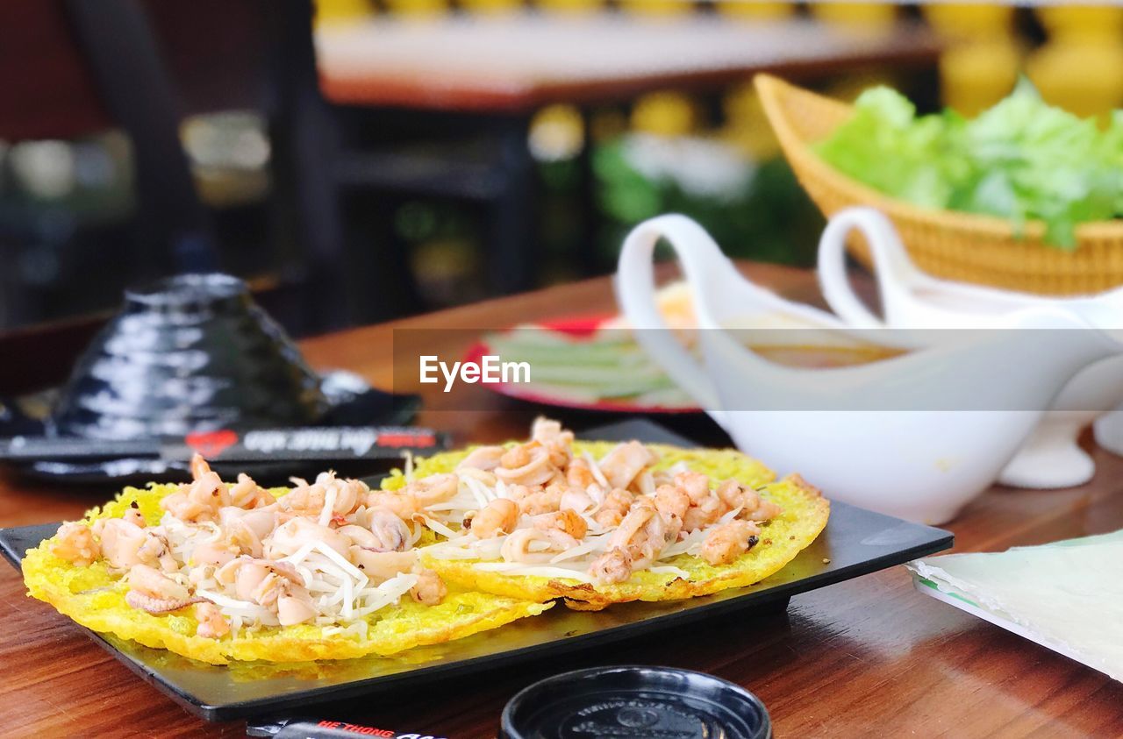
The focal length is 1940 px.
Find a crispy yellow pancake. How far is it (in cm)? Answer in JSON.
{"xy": [267, 643], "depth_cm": 59.2}
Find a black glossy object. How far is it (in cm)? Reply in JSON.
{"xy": [189, 365], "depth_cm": 82.6}
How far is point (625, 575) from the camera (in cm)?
63.1
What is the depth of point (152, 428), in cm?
81.9
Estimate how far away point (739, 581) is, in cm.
64.3
